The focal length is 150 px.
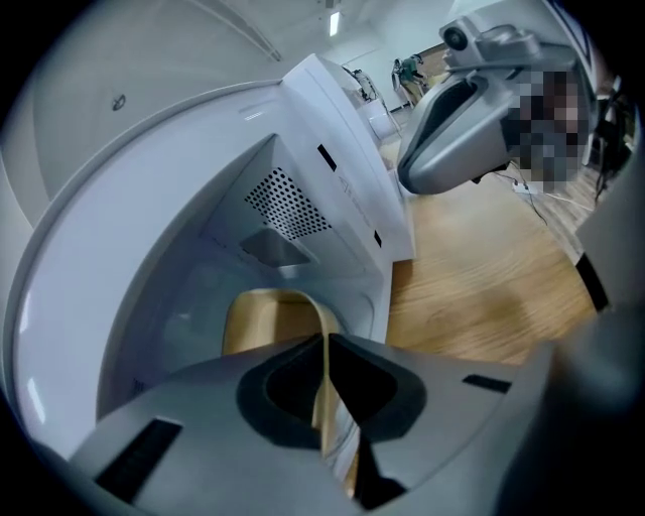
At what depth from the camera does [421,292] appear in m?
0.198

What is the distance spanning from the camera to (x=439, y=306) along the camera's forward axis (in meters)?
0.173

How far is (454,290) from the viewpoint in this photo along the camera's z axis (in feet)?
0.557

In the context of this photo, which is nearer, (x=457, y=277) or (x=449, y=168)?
(x=449, y=168)

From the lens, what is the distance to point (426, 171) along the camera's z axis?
73 mm

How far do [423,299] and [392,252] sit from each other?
8.3 cm

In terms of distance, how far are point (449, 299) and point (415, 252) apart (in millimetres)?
87

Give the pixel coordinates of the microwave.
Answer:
(334, 190)

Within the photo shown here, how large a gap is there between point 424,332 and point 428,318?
19 mm

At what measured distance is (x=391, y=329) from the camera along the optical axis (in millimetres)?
201

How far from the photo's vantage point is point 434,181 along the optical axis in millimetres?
75

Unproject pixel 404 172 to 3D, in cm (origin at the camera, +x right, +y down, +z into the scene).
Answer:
(5.1, -5.5, 8.2)

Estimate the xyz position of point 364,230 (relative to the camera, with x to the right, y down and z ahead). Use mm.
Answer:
(42, -29, 154)

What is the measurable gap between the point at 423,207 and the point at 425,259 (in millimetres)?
118

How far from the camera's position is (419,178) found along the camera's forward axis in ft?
0.254

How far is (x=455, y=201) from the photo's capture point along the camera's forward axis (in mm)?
222

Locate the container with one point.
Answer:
(263, 319)

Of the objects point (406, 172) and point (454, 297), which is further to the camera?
point (454, 297)
